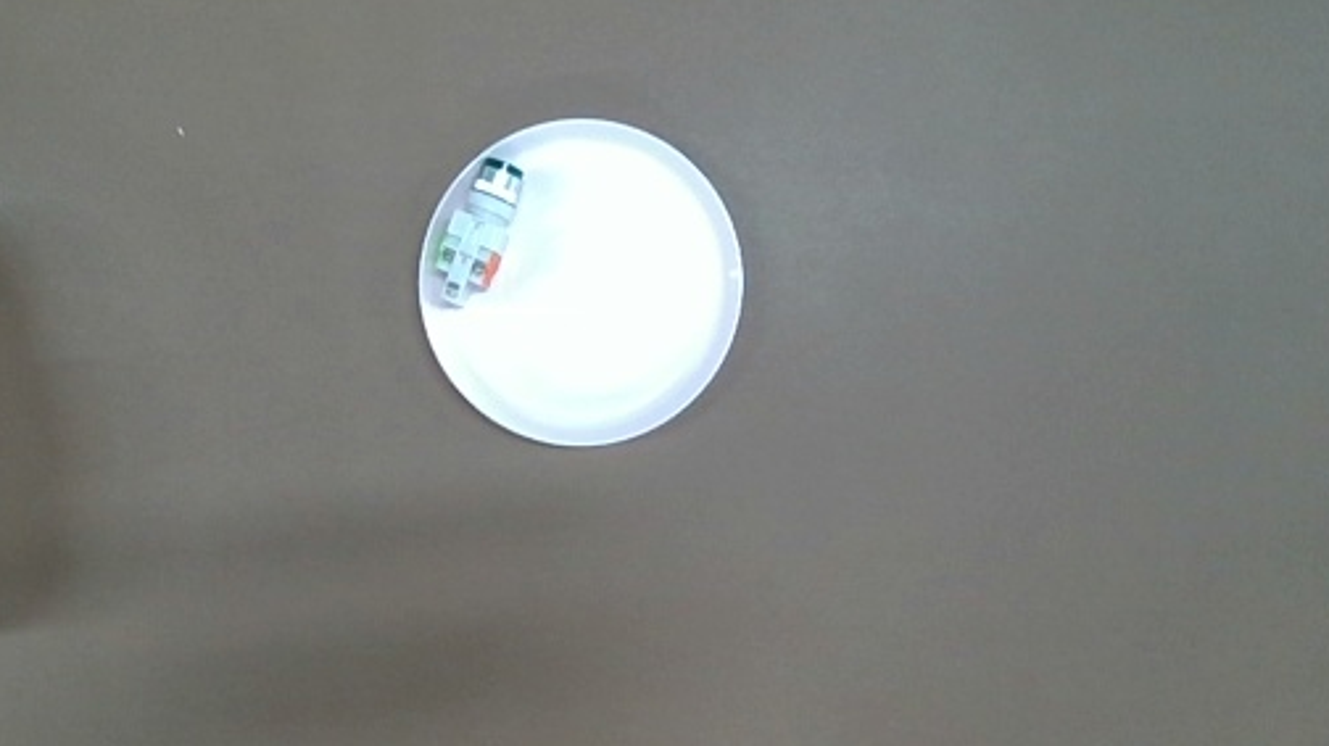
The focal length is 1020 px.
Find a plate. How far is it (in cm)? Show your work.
Location: (602, 325)
Edges: (581, 119), (581, 444)
Apparent size = 444 − 119 = 325 px
True size ≈ 18.4 cm
Distance from the camera = focal length × true size ÷ apparent size = 1020 × 18.4 ÷ 325 = 57.7 cm
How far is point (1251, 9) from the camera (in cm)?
56.7
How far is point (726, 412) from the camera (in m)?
0.603
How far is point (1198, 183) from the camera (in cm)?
57.9
